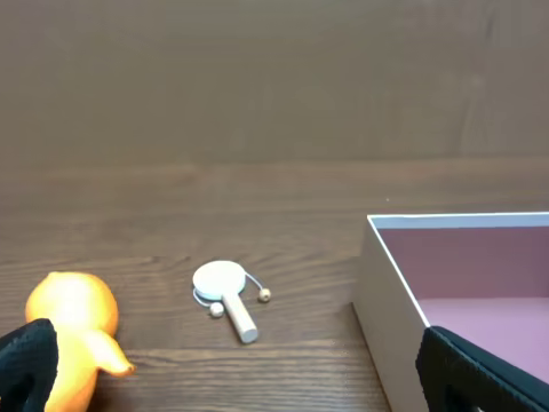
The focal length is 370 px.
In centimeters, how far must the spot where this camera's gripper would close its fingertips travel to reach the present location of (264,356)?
21.0

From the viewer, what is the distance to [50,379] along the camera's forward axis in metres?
0.09

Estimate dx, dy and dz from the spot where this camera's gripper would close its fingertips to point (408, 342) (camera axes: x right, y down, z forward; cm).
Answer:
(9.0, 4.9, 13.7)

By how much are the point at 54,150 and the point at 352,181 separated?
18.66 inches

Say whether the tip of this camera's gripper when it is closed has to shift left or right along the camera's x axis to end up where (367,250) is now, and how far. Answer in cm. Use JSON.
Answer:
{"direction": "right", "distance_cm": 8.3}

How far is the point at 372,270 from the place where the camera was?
29.6cm

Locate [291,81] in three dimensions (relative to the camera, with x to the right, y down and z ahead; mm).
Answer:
(23, -186, 561)

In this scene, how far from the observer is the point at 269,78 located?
0.55 meters

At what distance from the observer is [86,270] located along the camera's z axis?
366mm

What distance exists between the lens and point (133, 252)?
39.6 cm

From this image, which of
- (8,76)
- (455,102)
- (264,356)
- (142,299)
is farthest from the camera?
(455,102)

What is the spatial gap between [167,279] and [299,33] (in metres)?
0.38

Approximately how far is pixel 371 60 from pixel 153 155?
1.196 feet

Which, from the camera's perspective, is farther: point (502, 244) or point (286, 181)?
point (286, 181)

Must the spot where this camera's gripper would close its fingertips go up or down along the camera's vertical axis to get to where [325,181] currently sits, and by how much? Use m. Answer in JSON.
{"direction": "up", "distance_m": 0.070}

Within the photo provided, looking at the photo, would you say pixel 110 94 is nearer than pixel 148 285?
No

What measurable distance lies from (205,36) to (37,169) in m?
0.35

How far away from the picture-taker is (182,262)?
38.3 centimetres

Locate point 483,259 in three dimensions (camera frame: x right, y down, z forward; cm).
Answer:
(17.4, 4.5, 32.5)

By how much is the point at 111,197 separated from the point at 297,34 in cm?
34.8

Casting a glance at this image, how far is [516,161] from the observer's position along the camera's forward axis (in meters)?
0.64

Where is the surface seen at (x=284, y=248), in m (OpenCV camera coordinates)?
(0.010, 0.047, 0.410)

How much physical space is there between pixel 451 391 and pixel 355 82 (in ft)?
1.78

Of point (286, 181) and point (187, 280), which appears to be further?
point (286, 181)

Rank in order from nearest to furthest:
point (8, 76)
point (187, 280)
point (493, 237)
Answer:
point (493, 237)
point (187, 280)
point (8, 76)

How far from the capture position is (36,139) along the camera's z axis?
0.56 m

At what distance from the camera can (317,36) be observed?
53.3 cm
